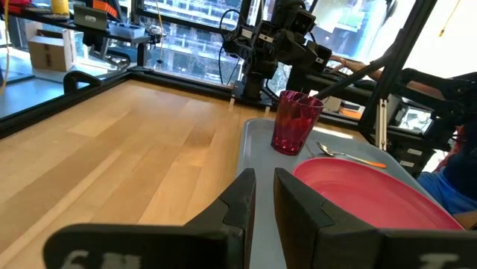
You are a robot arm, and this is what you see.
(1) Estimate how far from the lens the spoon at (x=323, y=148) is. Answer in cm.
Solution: 54.5 cm.
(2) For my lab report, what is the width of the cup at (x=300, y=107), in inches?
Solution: 2.9 in.
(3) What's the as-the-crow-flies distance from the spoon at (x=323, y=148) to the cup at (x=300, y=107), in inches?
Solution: 5.9 in.
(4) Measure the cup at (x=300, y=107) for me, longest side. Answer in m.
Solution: 0.131 m.
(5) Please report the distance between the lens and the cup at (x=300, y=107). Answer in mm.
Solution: 445 mm.
